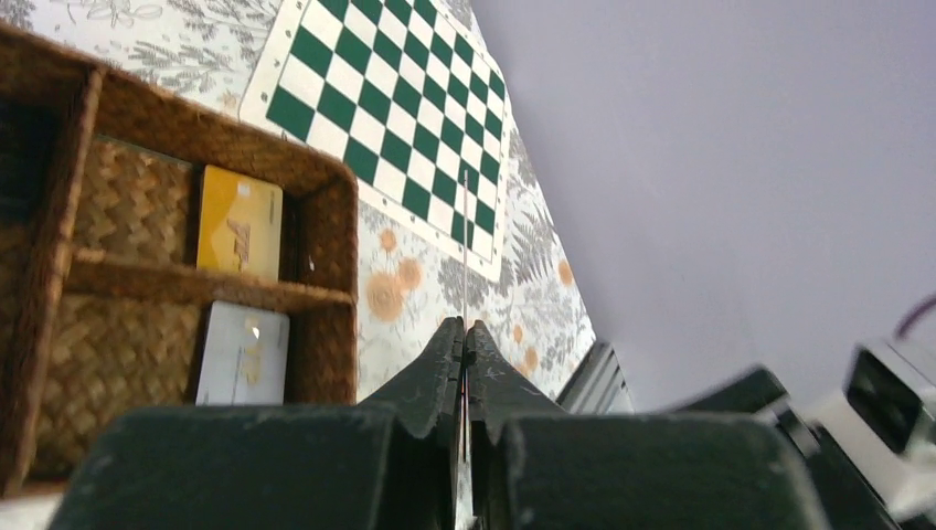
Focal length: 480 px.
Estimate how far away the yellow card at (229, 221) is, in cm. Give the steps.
Physical size: about 5.3 cm
Edge pixels: (199, 219), (281, 225)
Apparent size = sqrt((281 - 199)^2 + (225 - 219)^2) = 82 px
Distance = focal length * physical size / apparent size = 480 * 5.3 / 82 = 31.0 cm
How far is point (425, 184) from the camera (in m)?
0.509
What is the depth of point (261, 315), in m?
0.321
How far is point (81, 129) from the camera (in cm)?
21.2
